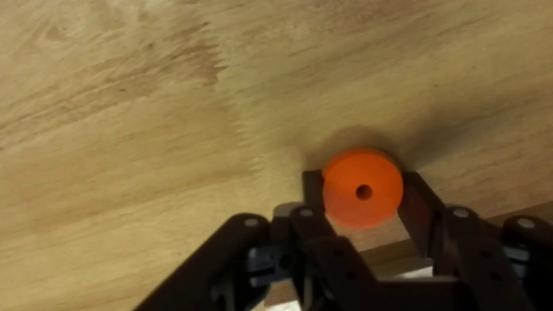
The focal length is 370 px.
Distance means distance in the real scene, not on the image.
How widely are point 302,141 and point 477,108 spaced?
0.077 meters

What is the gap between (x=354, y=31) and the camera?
0.152 metres

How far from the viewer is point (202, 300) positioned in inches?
3.41

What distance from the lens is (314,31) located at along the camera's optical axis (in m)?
0.154

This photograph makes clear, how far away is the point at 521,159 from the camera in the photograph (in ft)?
0.524

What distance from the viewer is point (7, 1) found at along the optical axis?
0.536 feet

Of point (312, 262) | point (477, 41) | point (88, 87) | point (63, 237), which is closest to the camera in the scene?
point (312, 262)

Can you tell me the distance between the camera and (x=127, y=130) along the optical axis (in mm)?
175

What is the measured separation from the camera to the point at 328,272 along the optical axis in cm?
8.8

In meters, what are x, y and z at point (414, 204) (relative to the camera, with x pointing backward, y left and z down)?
(-0.148, -0.056, 0.020)

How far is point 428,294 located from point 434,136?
0.294 feet

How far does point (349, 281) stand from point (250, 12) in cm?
11.6

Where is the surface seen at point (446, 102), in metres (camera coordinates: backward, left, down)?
(-0.156, -0.073, -0.023)

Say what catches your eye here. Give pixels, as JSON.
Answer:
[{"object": "orange ring", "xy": [364, 208]}]

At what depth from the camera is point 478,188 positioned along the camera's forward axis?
0.166 m

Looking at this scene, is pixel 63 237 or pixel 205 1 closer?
pixel 205 1

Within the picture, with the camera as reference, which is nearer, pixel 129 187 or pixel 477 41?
pixel 477 41

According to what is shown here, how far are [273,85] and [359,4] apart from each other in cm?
4.8
